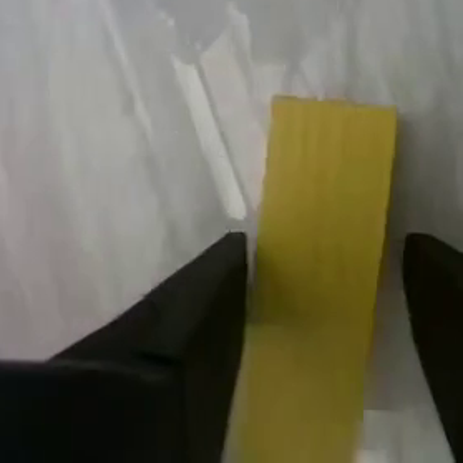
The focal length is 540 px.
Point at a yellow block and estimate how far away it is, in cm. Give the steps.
Position in the image: (329, 166)
Endpoints: (255, 277), (375, 292)
Span in the image = √((375 - 255)² + (292 - 277)²) = 121 px
True span ≈ 2.2 cm
Distance = focal length × true span / span in the image = 540 × 2.2 / 121 = 9.8 cm
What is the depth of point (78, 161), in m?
0.126
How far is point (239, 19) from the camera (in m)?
0.119
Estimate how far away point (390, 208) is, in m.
0.112
